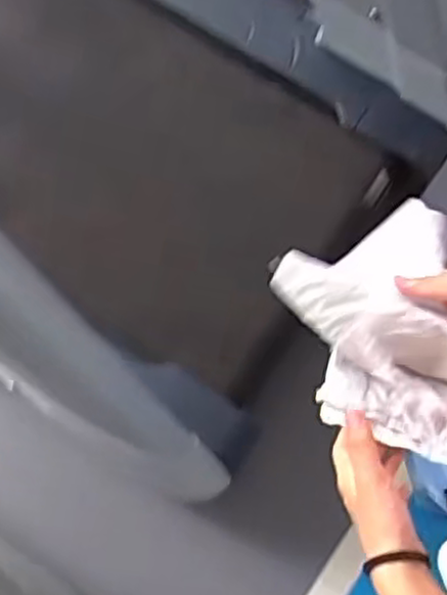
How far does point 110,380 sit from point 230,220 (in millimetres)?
560

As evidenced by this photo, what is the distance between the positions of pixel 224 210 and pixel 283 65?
26.3cm

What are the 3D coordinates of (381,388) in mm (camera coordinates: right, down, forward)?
(137, 82, 640)

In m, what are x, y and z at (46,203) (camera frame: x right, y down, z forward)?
(-0.329, -0.163, 1.427)

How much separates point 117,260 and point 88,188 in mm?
144

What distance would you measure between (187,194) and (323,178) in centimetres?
25.3

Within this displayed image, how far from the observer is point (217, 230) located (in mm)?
1472

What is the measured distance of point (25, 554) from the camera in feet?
4.090

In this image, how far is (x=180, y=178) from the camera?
56.68 inches

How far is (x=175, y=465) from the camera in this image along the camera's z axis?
44.46 inches

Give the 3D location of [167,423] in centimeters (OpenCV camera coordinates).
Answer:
(-8.3, 18.7, 106.6)

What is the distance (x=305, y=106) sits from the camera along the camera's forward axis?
1.393 meters

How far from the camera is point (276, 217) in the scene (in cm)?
145.5

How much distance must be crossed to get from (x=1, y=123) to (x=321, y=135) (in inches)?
22.09

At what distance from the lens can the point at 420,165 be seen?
1.358 m

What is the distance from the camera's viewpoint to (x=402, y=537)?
50.9 cm

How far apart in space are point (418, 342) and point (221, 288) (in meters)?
0.900

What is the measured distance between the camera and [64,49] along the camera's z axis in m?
1.423
